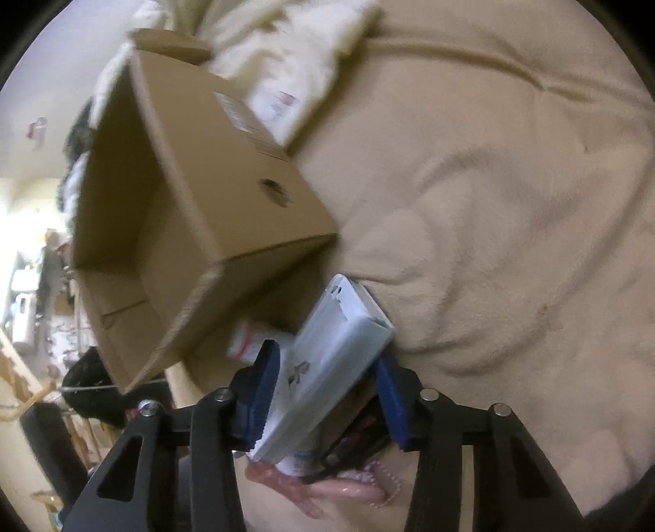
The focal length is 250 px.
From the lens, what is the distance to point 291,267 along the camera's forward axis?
158mm

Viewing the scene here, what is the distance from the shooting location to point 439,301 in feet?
0.354

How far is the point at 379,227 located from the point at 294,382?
9.2 cm

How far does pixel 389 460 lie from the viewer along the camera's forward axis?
0.382 ft

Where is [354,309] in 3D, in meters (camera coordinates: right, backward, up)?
(0.012, -0.103, -0.011)

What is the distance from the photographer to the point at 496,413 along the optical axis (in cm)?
6.1

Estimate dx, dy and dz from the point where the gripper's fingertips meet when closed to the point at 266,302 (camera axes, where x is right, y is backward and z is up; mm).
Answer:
(-45, -54, 23)

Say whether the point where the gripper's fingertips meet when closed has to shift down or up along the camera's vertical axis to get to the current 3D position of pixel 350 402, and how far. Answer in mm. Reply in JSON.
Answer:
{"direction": "down", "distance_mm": 34}

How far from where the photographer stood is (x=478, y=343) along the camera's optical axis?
0.095m

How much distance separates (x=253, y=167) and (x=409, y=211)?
3.27 inches

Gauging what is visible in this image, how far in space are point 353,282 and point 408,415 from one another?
0.073 meters

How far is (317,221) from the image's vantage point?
0.136 metres

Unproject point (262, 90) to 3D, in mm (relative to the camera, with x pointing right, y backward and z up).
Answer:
(-56, -169, 170)

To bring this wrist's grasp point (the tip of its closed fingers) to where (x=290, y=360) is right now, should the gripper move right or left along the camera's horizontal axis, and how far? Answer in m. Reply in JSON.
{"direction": "left", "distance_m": 0.021}

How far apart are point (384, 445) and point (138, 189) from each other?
0.325 m

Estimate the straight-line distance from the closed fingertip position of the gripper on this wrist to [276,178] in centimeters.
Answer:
9.9

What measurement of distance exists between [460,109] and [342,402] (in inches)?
7.21

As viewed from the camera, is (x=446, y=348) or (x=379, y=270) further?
(x=379, y=270)

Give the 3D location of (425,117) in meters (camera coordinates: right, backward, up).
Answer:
(0.056, -0.110, 0.093)

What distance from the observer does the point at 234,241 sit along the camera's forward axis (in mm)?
82

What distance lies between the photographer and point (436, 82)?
10.2 cm

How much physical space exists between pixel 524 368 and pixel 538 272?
4.2cm

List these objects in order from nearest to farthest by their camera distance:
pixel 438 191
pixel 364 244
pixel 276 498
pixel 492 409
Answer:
1. pixel 492 409
2. pixel 438 191
3. pixel 364 244
4. pixel 276 498

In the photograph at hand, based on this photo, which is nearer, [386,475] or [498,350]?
[498,350]

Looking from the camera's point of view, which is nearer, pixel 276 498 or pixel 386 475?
pixel 386 475

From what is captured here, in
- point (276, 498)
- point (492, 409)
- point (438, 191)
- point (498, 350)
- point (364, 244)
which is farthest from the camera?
point (276, 498)

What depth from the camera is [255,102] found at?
17.1cm
